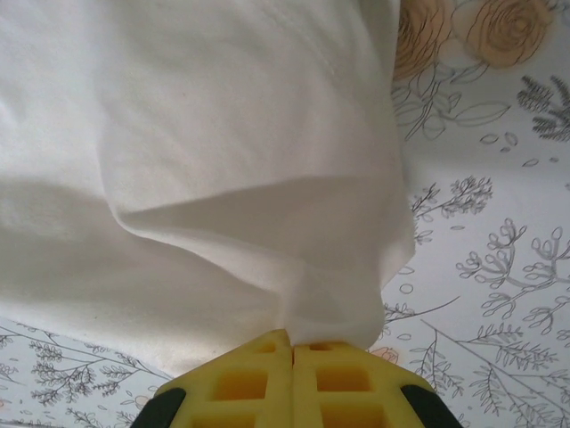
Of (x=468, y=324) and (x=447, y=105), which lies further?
(x=468, y=324)

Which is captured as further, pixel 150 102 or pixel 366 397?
pixel 150 102

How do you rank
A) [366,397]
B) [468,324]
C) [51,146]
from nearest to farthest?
[366,397]
[51,146]
[468,324]

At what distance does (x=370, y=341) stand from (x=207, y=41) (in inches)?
4.58

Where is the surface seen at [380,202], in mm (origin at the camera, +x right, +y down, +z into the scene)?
(36, -4, 136)

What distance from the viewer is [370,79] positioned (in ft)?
0.418

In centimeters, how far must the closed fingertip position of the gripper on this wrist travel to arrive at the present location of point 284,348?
1.5

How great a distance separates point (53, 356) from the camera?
19.8 cm

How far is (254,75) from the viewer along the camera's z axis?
13.0cm

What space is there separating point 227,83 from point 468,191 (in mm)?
110

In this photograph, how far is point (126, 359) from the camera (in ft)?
0.644

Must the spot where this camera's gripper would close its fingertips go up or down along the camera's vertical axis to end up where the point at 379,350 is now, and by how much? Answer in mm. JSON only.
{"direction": "down", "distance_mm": 38}

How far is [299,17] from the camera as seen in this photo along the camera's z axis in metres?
0.121

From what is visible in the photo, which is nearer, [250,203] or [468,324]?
[250,203]

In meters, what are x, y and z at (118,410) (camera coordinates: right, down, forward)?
(-0.105, 0.122, 0.213)

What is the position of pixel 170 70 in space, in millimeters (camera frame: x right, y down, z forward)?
(-44, -54, 131)

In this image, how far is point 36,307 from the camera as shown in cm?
15.0

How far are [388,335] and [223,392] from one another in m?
0.132

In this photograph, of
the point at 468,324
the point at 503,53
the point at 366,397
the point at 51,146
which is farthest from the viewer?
the point at 468,324

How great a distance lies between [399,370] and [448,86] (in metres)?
0.110

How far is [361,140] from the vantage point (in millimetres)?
131

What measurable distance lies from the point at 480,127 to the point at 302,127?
72 mm

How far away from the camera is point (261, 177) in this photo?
138 millimetres

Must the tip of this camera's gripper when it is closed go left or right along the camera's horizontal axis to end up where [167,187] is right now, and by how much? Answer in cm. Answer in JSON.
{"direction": "left", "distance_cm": 5.1}

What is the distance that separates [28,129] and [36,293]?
7.1 centimetres

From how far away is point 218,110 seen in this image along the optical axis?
0.441 ft

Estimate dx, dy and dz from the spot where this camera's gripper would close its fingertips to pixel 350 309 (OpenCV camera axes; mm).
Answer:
(16, -9, 2)
